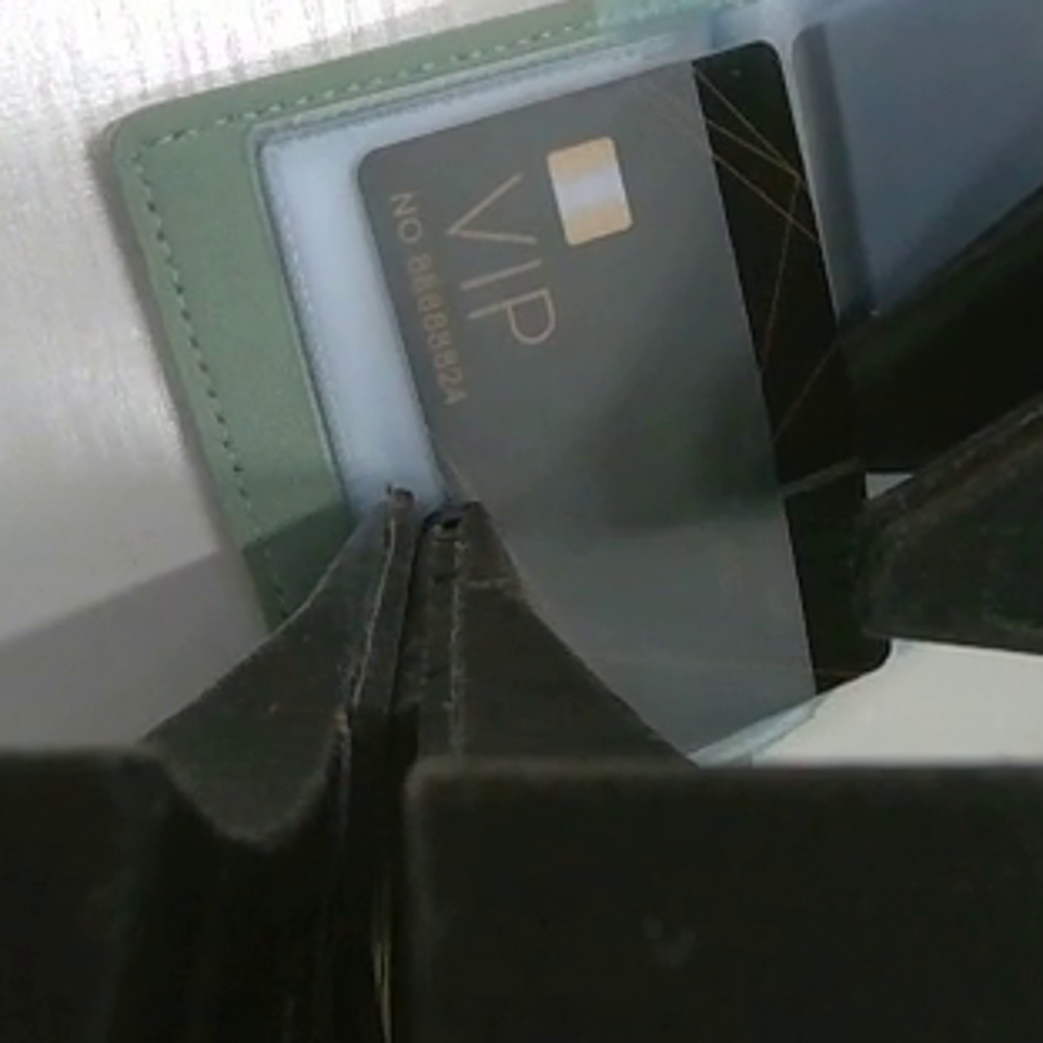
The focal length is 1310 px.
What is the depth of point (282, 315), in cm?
14.5
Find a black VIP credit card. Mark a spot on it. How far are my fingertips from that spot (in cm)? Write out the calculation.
Where the fingertips would meet: at (437, 535), depth: about 14.9 cm
Black VIP credit card: at (600, 252), depth: about 15.9 cm
Ahead = object depth - fingertip depth = 15.9 - 14.9 = 1.0 cm
Right of the fingertips: about 1.9 cm
Down from the fingertips: about -3.3 cm
Distance = sqrt(ahead^2 + right^2 + down^2) = sqrt(1.0^2 + 1.9^2 + (-3.3)^2) = 3.9 cm
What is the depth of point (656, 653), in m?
0.166
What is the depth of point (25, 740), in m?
0.135
